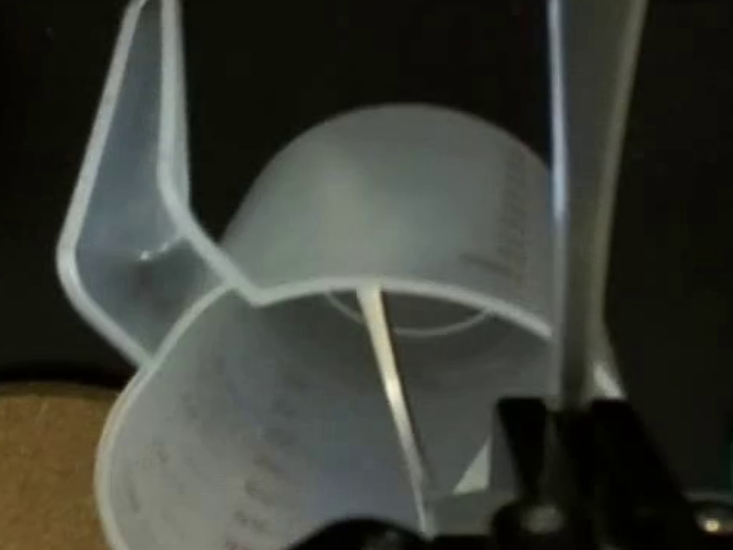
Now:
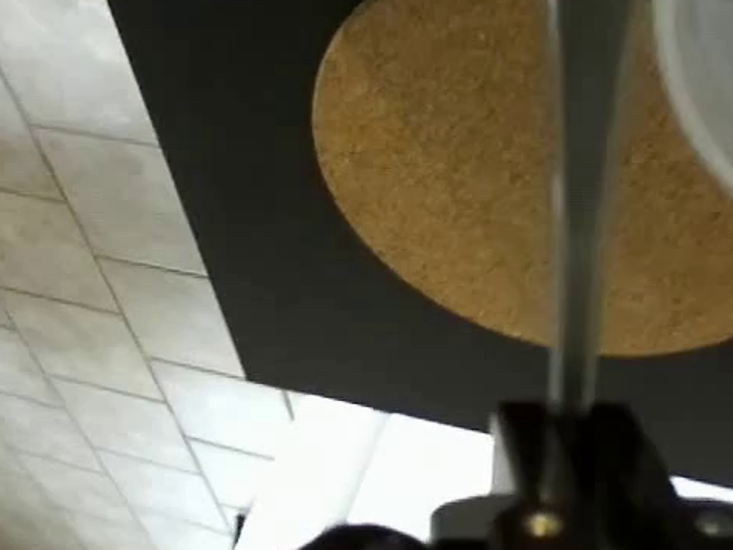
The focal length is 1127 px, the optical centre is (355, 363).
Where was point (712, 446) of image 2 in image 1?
out of view
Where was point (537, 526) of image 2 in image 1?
on the gripper
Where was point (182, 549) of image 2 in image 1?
out of view
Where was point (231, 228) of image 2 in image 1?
out of view
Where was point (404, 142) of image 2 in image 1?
out of view
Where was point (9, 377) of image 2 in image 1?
out of view
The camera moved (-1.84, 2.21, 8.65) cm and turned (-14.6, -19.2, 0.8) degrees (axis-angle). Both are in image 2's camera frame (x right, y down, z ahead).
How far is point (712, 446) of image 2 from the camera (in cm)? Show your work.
Same point in image 1: out of view, so can't triangulate
Depth by eye ≈ 49.5 cm
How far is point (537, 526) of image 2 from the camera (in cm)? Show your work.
Same point in image 1: it moves with the camera, so can't triangulate
Depth by eye ≈ 12.8 cm
